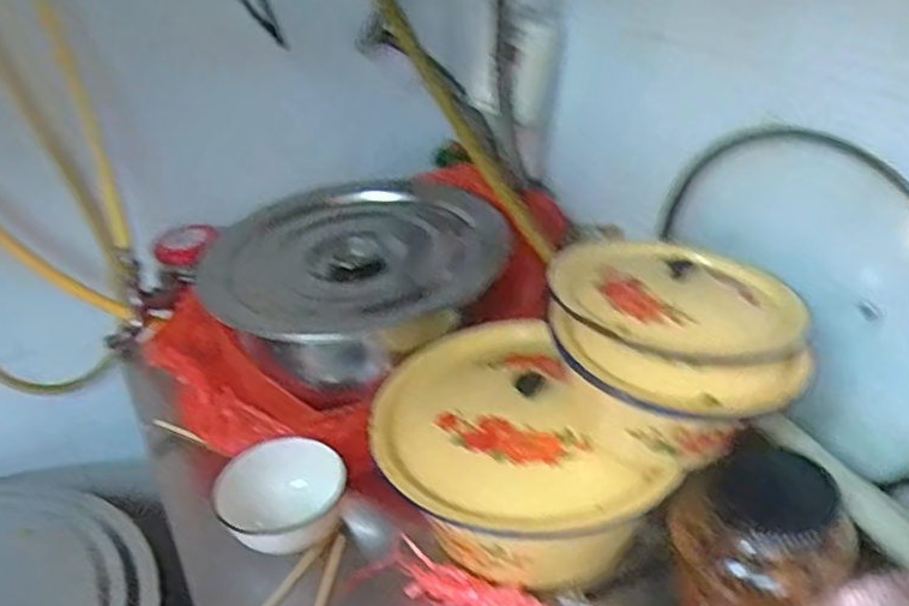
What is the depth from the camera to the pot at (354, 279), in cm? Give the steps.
Opposite edges: (262, 368), (488, 200)
Physical size across the line of sight ≈ 29.4 cm
Size in pixels = √((488 - 262)² + (368 - 200)²) = 282 px
Focal length ≈ 730 px
Depth = focal length × physical size / size in pixels = 730 × 29.4 / 282 = 76.1 cm
